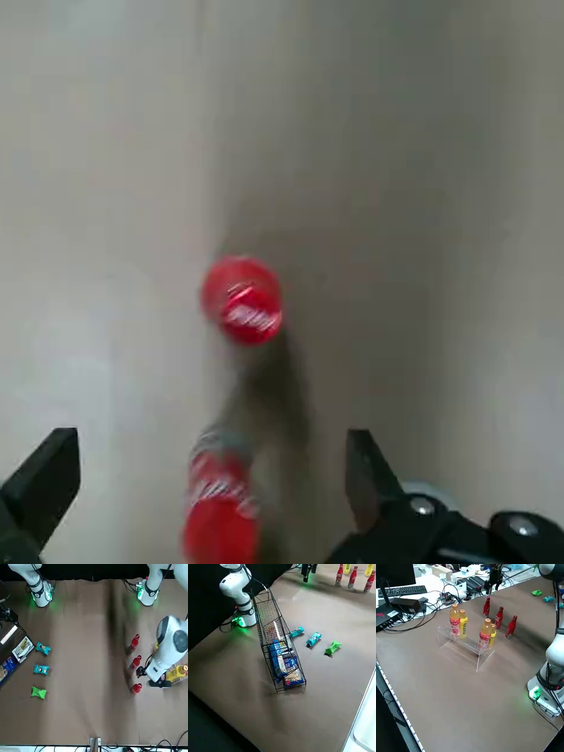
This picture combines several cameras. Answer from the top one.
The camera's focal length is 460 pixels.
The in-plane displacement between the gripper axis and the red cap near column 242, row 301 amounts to 0.009 m to the right and 0.037 m up.
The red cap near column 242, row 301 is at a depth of 0.213 m.
